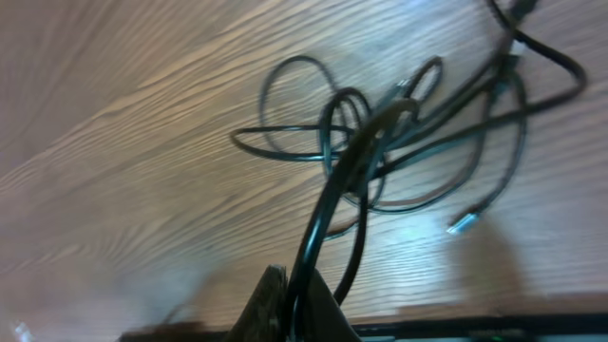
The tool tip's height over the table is 215 mm.
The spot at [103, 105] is 0 mm above the table.
